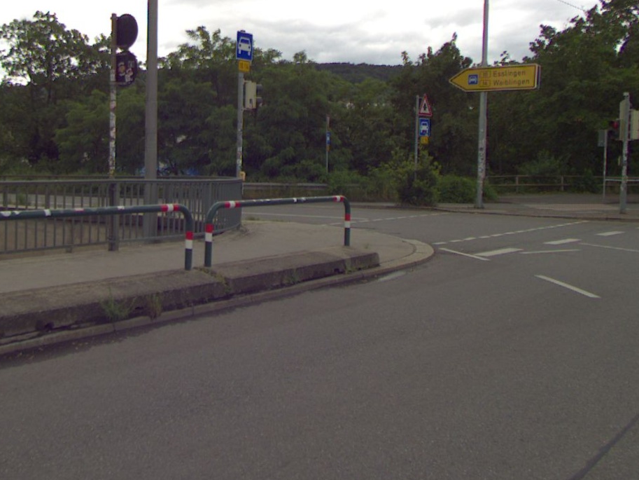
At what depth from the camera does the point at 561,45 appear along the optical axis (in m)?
38.4

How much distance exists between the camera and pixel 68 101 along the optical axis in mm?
40808

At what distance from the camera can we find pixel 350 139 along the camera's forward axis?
119 feet

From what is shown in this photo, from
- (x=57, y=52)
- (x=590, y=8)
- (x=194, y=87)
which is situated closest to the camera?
(x=194, y=87)

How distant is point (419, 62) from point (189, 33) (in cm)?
1261

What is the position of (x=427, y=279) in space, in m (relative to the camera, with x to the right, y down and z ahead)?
(1.29, 0.46, 9.23)

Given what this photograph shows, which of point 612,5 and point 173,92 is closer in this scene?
point 173,92

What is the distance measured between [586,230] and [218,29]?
26.3m

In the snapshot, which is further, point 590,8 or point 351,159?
point 590,8

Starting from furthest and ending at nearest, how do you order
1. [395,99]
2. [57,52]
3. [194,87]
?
1. [57,52]
2. [395,99]
3. [194,87]

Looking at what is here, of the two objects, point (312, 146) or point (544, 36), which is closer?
point (312, 146)

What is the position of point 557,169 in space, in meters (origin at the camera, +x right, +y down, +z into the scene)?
(11.74, -3.56, 38.05)

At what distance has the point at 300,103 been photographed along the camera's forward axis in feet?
110

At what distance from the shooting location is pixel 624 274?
10.3 meters

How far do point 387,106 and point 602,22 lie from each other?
634 inches

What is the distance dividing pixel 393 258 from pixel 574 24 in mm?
32557

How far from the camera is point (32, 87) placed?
143 feet

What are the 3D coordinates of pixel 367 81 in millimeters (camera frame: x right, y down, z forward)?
(2725, -8816, 40906)

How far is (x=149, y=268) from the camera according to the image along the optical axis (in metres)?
8.30

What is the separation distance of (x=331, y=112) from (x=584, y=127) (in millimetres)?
14064

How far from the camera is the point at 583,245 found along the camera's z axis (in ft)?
44.7

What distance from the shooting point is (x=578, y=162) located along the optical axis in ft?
128

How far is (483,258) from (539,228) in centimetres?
625
